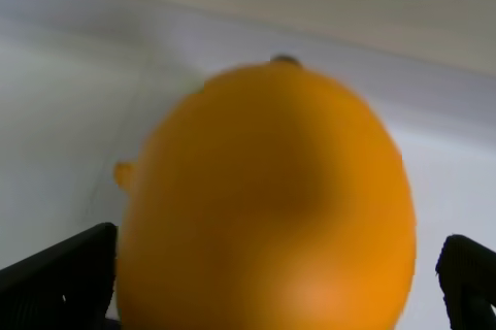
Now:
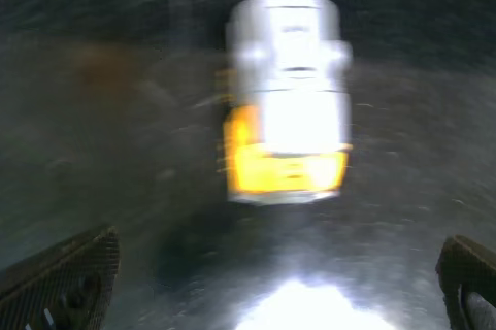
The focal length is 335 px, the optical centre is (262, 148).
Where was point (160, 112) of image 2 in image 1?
out of view
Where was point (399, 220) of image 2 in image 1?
out of view
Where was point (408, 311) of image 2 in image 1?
out of view
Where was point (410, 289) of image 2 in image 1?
out of view
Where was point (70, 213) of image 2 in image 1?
out of view
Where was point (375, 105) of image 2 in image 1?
out of view
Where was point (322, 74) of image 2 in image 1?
out of view
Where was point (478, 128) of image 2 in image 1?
out of view
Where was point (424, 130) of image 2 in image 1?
out of view
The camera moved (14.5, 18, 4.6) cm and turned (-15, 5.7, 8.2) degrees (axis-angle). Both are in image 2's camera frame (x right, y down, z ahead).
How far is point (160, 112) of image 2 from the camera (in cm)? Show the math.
Same point in image 1: out of view, so can't triangulate
Depth: about 21.1 cm
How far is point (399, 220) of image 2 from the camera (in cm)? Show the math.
Same point in image 1: out of view, so can't triangulate
Depth: about 21.9 cm
